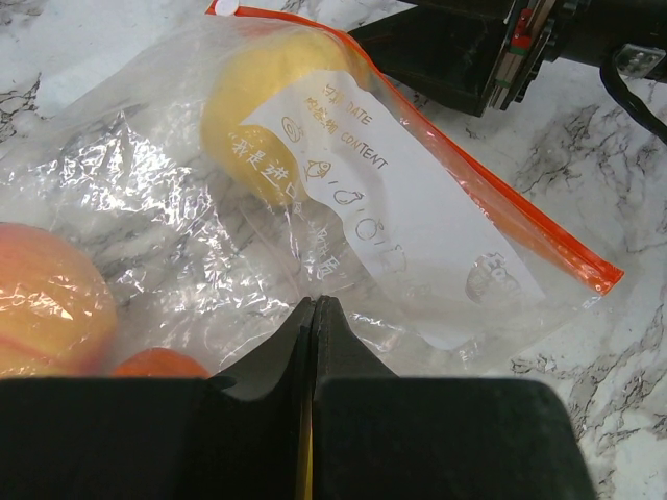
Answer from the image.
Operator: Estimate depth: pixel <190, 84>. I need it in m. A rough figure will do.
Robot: 0.24 m
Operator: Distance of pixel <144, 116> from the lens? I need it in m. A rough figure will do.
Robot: 0.23 m
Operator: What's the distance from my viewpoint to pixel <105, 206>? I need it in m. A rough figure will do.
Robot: 0.21 m
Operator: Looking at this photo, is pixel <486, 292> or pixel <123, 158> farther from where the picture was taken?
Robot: pixel <123, 158>
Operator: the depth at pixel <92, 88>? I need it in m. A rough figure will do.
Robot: 0.23 m
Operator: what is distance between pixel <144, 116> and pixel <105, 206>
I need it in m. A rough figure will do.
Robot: 0.06 m
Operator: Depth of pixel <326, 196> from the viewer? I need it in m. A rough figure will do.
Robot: 0.16 m
